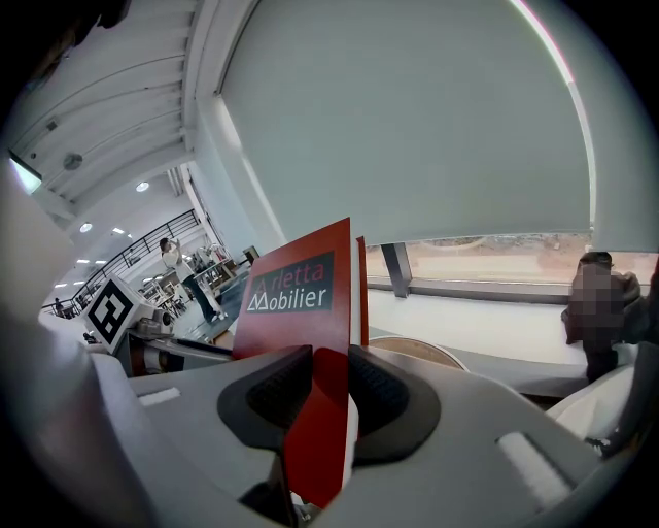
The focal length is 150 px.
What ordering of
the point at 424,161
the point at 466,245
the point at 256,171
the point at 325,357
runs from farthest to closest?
the point at 256,171
the point at 466,245
the point at 424,161
the point at 325,357

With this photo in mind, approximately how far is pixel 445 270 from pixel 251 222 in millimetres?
1436

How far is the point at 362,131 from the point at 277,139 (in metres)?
0.592

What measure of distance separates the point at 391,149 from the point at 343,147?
0.719ft

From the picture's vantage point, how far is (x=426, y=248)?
753 mm

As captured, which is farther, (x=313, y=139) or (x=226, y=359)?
(x=313, y=139)

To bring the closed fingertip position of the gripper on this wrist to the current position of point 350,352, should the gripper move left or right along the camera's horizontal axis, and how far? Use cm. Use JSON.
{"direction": "right", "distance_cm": 2.1}

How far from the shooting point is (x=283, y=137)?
2.412 ft

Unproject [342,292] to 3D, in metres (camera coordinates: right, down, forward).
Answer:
(0.010, 0.019, 0.119)

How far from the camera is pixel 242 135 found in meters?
0.971

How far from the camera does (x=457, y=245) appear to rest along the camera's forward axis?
64.2 centimetres

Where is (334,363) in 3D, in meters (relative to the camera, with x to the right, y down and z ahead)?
(0.003, 0.070, 0.103)

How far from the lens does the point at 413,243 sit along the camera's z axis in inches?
30.90

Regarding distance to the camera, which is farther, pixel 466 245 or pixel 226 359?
pixel 466 245

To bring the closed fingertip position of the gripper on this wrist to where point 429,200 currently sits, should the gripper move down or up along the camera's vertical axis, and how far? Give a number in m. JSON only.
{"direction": "up", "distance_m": 0.293}

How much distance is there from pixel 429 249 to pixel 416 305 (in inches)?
12.22

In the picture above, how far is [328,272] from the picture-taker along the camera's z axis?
5.10 inches

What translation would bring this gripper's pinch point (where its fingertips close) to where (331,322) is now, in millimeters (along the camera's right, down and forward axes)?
(8, -11, 8)

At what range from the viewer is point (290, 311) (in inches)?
5.23

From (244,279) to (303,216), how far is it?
67.5 centimetres

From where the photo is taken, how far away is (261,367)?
0.069 m

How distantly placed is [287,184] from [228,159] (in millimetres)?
706

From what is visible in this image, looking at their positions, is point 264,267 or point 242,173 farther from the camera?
point 242,173

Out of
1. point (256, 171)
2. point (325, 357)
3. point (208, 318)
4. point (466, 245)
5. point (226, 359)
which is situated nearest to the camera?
point (325, 357)

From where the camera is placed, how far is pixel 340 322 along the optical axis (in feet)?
0.367

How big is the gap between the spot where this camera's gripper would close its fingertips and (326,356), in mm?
14

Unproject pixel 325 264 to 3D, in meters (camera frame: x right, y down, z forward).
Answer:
(-0.003, -0.003, 0.133)
